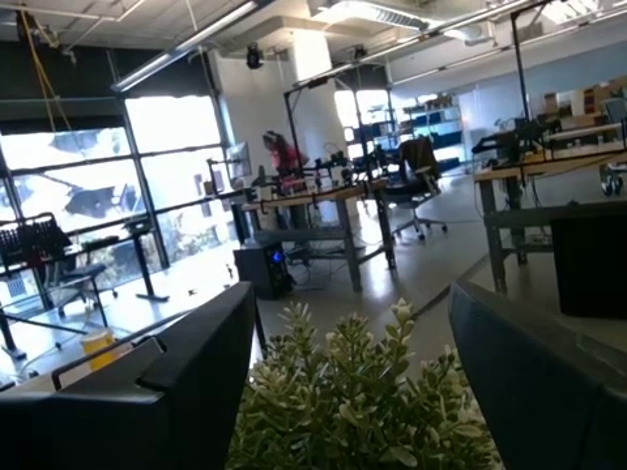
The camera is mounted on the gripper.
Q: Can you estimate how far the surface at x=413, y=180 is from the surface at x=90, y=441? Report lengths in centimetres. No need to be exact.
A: 399 centimetres
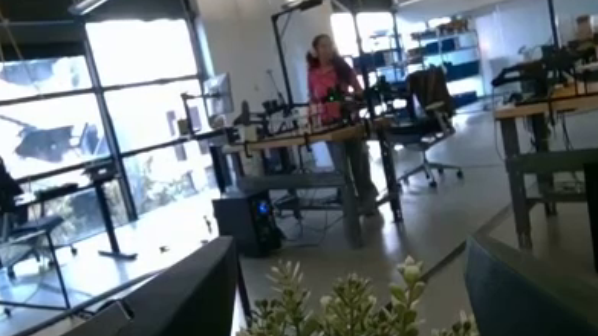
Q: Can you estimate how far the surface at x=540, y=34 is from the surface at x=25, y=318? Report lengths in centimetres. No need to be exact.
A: 439 centimetres
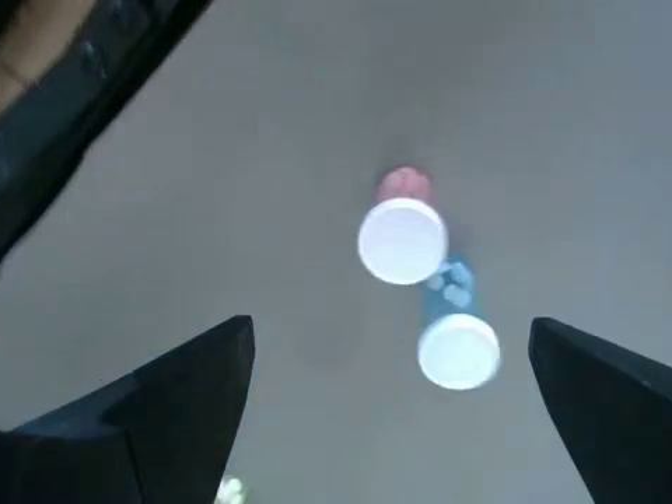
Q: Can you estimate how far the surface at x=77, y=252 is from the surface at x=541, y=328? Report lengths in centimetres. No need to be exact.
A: 21 centimetres
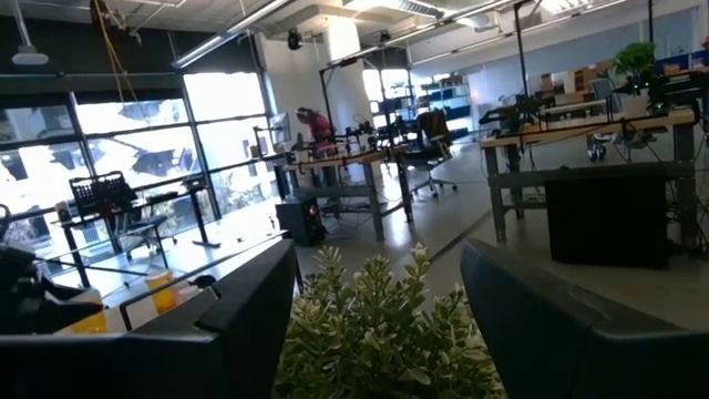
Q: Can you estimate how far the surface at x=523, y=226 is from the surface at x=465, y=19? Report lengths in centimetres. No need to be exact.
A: 280 centimetres
